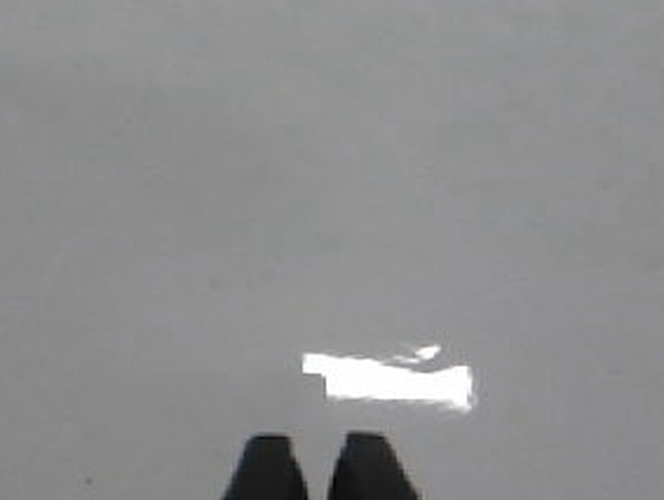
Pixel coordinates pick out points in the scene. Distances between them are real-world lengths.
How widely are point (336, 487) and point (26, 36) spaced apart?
143 millimetres

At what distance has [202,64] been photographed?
0.220 metres

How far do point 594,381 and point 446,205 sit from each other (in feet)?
0.136

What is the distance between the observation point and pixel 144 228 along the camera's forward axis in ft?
0.676

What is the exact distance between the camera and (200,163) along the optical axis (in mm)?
211

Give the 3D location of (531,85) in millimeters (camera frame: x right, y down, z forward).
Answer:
(39, -32, 226)

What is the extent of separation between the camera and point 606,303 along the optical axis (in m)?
0.212

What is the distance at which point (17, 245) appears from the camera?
0.202 meters

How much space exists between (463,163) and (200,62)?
0.054m

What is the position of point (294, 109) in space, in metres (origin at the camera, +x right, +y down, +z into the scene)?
(-0.007, -0.027, 0.220)

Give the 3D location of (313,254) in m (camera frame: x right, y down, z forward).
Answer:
(-0.003, 0.001, 0.209)

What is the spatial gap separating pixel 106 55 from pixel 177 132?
2.1 cm

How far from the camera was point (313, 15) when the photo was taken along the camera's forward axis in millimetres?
224

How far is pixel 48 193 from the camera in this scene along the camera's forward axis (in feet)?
0.674

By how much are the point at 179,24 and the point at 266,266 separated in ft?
0.168

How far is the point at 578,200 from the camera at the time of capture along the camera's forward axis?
22.0cm

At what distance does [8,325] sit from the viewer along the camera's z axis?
19.9cm

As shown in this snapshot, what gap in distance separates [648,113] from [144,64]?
3.88 inches
